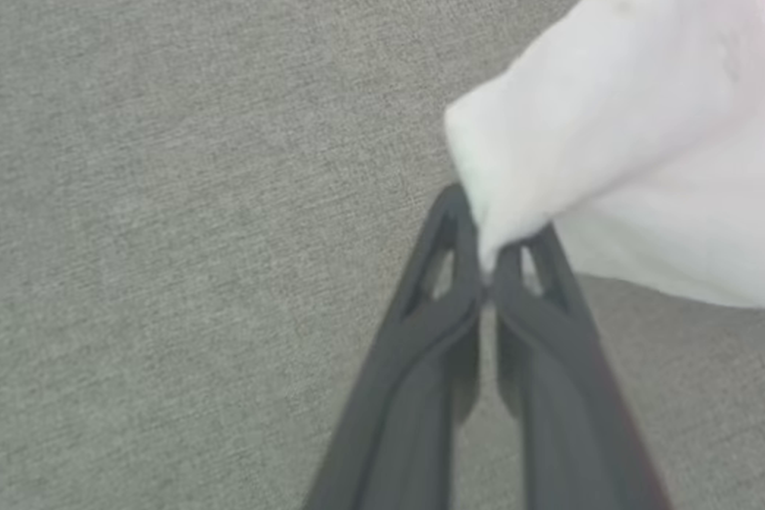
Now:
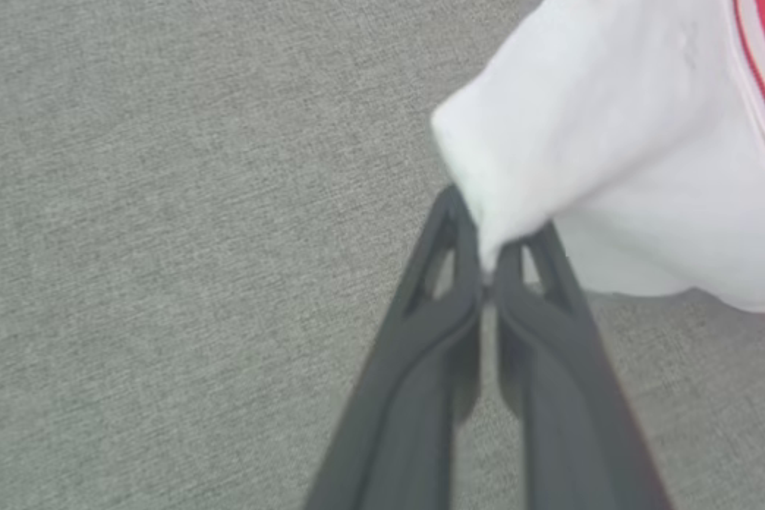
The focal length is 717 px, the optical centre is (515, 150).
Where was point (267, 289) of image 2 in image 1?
[350, 303]
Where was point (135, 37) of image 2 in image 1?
[201, 19]
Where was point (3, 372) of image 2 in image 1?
[77, 386]
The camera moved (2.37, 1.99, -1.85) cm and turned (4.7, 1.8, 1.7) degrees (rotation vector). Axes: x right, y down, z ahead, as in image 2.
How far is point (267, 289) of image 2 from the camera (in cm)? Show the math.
Match in image 1: (350, 303)
Lens distortion: small
Without the rotation = (350, 303) rotated by (-4.7, -1.8, -1.7) degrees = (328, 373)
Parallax in y = 373 − 289 = 84 px
Pixels from centre = 373 − 150 = 223 px
Depth = (focal length × move down − pixels from centre × move ahead) ÷ parallax = (717 × 1.99 − 223 × (-1.85)) ÷ 84 = (1426.83 − (-412.55)) ÷ 84 = 1839.38 ÷ 84 = 21.9 cm
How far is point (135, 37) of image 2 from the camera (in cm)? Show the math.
Match in image 1: (201, 19)
Lens distortion: small
Without the rotation = (201, 19) rotated by (-4.7, -1.8, -1.7) degrees = (175, 87)
Parallax in y = 87 − 37 = 50 px
Pixels from centre = 87 − 150 = -63 px
Depth = (focal length × move down − pixels from centre × move ahead) ÷ parallax = (717 × 1.99 − (-63) × (-1.85)) ÷ 50 = (1426.83 − 116.55) ÷ 50 = 1310.28 ÷ 50 = 26.2 cm
